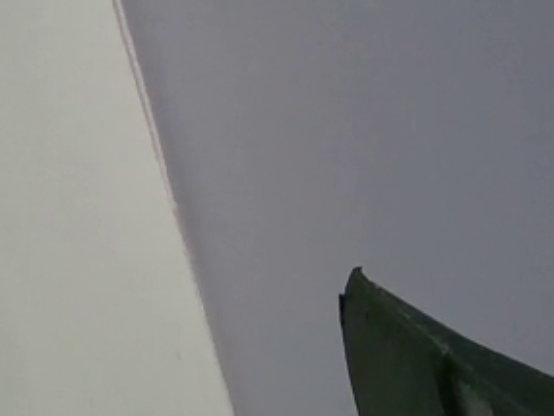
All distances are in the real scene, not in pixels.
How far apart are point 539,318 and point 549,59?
0.642 ft

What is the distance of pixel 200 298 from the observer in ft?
2.41

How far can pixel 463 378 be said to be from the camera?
3.95 inches

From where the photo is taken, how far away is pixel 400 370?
0.391 ft

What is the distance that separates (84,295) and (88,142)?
0.14 m

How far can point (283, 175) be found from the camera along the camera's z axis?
2.269 ft

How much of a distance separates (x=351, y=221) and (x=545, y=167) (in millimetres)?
158

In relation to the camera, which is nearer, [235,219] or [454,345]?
[454,345]

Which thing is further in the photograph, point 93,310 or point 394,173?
point 394,173

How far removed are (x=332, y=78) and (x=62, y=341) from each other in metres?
0.31

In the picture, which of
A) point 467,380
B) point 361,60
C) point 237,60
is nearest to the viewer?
point 467,380

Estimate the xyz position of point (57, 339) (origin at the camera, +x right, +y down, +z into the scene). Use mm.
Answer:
(-166, 100, 559)

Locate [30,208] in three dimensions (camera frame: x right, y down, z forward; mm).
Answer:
(-190, 0, 566)

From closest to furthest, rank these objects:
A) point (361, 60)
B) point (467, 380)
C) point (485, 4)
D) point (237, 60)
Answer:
point (467, 380)
point (485, 4)
point (361, 60)
point (237, 60)

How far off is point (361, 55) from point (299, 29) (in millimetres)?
60

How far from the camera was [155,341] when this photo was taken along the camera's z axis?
660 millimetres

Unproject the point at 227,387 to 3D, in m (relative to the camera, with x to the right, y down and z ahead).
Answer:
(-0.049, 0.174, 0.741)

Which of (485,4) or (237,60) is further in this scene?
(237,60)

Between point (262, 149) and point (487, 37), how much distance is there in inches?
8.27

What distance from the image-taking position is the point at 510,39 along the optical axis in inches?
23.40

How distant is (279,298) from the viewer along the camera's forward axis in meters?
0.71

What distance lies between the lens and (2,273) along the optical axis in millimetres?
527

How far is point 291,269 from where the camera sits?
0.70 metres
